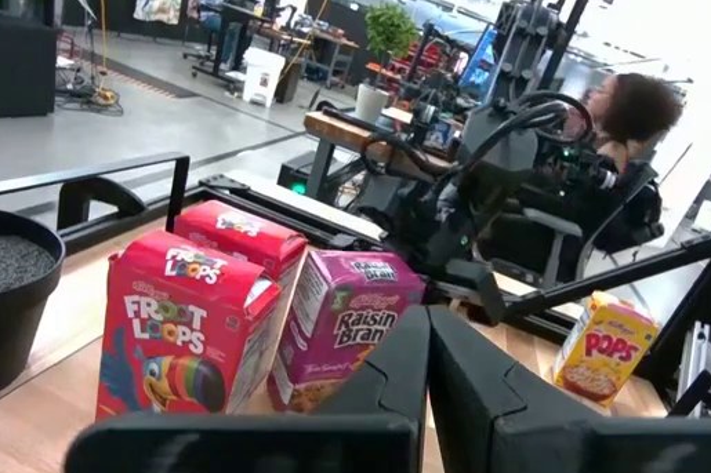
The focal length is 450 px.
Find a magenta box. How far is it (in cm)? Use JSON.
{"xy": [356, 288], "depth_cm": 28.1}
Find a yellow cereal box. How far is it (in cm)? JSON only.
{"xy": [612, 335], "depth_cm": 51.8}
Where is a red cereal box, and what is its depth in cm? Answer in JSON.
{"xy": [191, 323], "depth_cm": 22.1}
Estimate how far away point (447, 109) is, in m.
1.659
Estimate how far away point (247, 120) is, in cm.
428.6
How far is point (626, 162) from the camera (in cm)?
141.6
